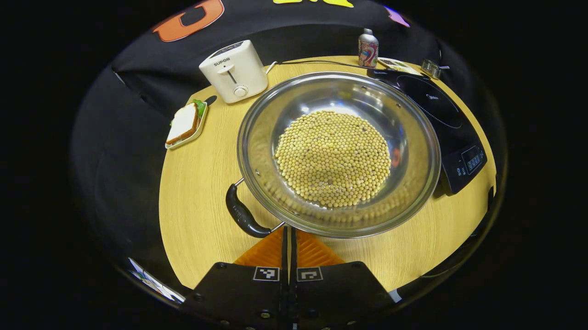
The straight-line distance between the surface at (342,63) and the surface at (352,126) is 0.33 meters.
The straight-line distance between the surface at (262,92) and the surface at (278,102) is 0.15 meters.
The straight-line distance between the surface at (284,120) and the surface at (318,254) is 0.23 meters.
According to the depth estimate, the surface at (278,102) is 0.22 meters from the camera.
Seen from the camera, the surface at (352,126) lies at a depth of 0.23 meters.
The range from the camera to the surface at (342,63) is 0.35 meters.
